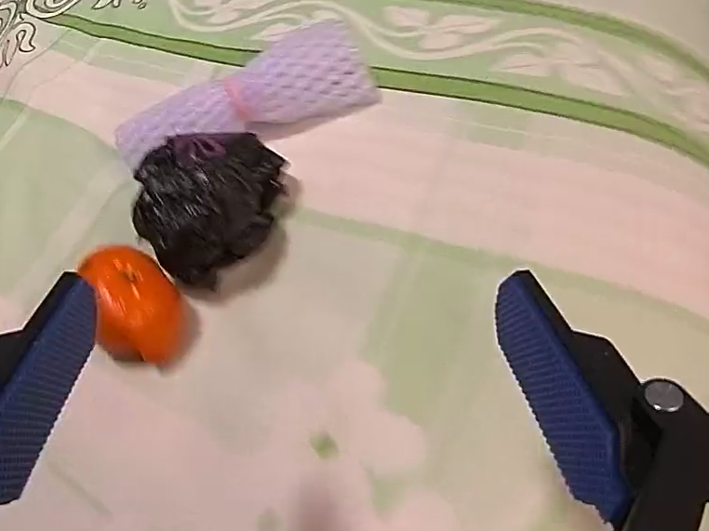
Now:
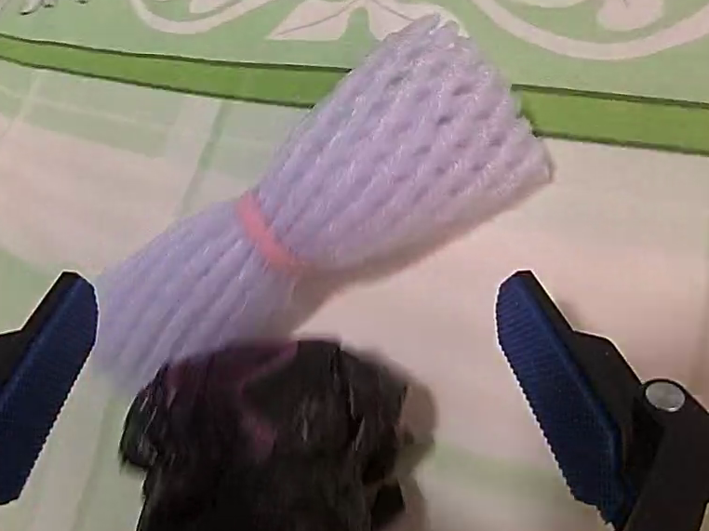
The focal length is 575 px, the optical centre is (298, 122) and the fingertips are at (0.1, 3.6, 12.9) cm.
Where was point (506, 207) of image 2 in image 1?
[354, 112]
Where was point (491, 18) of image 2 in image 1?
[370, 39]
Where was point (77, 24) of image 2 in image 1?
[134, 18]
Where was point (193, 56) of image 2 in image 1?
[206, 42]
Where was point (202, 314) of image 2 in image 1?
[195, 125]
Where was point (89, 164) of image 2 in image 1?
[127, 86]
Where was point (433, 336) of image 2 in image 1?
[305, 158]
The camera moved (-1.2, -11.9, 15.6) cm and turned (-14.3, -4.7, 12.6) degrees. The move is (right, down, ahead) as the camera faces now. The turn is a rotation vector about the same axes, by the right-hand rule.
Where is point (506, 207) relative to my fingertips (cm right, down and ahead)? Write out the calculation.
In image 1: (354, 112)
Lens distortion: small
Corrected for the turn = (354, 112) rotated by (14.3, 4.7, -12.6) degrees = (385, -53)
Parallax in y = -53 − 207 = -260 px
Pixels from centre = -53 − 122 = -175 px
Depth = (focal length × move down − pixels from centre × move ahead) ÷ parallax = (575 × (-11.9) − (-175) × 15.6) ÷ (-260) = (-6842.5 − (-2730)) ÷ (-260) = -4112.5 ÷ (-260) = 15.8 cm
Right of the camera ≈ 6.0 cm
Down from the camera ≈ 2.5 cm
Offset = (right, down, depth) − fingertips = (6.0, 2.5, 15.8) − (0.1, 3.6, 12.9) = (5.9, -1.1, 2.9) cm
Would closing now pinch that exact spot? no
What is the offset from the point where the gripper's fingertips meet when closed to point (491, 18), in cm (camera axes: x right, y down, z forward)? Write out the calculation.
In image 1: (370, 39)
Lens distortion: small
Corrected for the turn = (370, 39) rotated by (14.3, 4.7, -12.6) degrees = (387, -138)
Parallax in y = -138 − 18 = -156 px
Pixels from centre = -138 − 122 = -260 px
Depth = (focal length × move down − pixels from centre × move ahead) ÷ parallax = (575 × (-11.9) − (-260) × 15.6) ÷ (-156) = (-6842.5 − (-4056)) ÷ (-156) = -2786.5 ÷ (-156) = 17.9 cm
Right of the camera ≈ 6.3 cm
Down from the camera ≈ -3.4 cm
Offset = (right, down, depth) − fingertips = (6.3, -3.4, 17.9) − (0.1, 3.6, 12.9) = (6.2, -7.0, 5.0) cm
Would closing now pinch that exact spot? no
